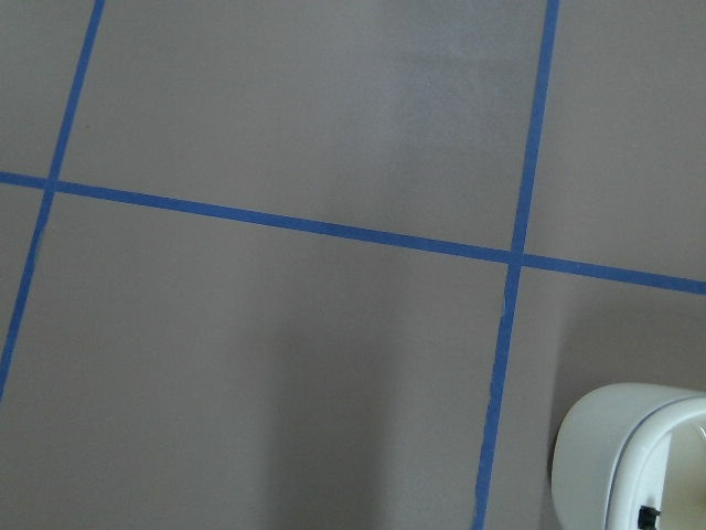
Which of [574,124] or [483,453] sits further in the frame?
[574,124]

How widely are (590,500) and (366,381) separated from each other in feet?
0.57

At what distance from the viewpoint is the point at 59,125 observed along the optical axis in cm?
45.5

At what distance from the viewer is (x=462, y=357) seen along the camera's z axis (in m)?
0.40

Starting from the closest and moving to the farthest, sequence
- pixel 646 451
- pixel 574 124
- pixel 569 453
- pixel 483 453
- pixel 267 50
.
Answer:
pixel 646 451, pixel 569 453, pixel 483 453, pixel 574 124, pixel 267 50

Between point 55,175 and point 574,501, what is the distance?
0.48 m

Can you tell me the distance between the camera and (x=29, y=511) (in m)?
0.41

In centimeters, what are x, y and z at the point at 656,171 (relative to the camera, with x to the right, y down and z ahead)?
(23.7, -7.2, 39.8)

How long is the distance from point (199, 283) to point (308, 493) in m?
0.19

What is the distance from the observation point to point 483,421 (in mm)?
388

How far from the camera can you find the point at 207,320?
1.374 feet

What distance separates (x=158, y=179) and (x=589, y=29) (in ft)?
1.25

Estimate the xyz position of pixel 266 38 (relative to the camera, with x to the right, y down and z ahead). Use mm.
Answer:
(-77, -197, 446)

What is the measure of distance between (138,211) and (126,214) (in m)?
0.01

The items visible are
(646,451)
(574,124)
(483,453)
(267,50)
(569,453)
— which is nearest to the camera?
(646,451)

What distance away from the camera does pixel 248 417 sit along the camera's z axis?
0.41 m

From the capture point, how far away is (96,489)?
410 mm

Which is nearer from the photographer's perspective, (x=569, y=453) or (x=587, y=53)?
(x=569, y=453)

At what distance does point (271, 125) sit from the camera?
0.43 m

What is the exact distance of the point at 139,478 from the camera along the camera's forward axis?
408 millimetres

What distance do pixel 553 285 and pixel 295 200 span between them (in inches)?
8.54

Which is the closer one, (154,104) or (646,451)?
(646,451)

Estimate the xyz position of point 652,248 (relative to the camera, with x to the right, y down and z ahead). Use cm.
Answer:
(22.9, -1.1, 39.1)
